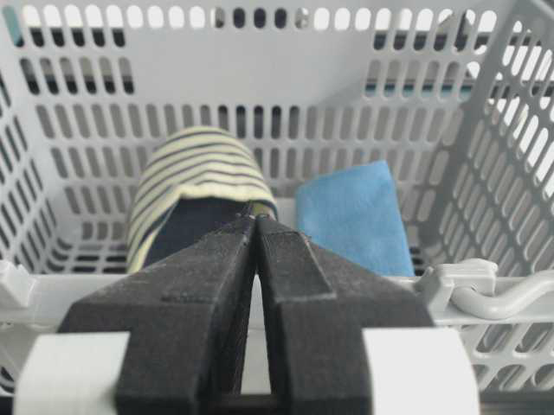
Report the depth value at the surface at column 489, row 312. Report lengths in m.
about 0.205 m
please estimate depth for the roll near column 197, row 194
Report lengths in m.
about 0.417 m
Is the surface at column 82, row 242 at a shallower depth than the surface at column 201, row 81?
no
Is the surface at column 454, row 310 more remote from the camera than the surface at column 183, row 31?
no
At what distance from the camera does the surface at column 69, row 225 appear? Report lengths in m.
about 0.582 m
Let me check the distance from the roll near column 197, row 194 to the surface at column 69, row 225. Report lengths in m.
about 0.229 m
How much distance separates the camera from the surface at column 74, row 50? Report lengths in m.
about 0.466 m
Not the pixel distance, the real one: how far is the surface at column 74, row 50 from the surface at column 201, row 81? Report lengths in m.
about 0.110 m
